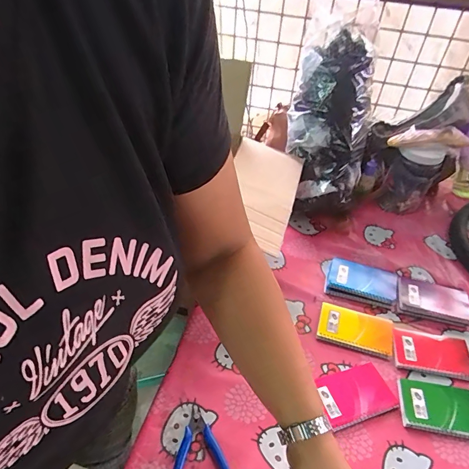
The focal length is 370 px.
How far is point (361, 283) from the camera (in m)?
0.744
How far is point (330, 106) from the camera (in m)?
0.768
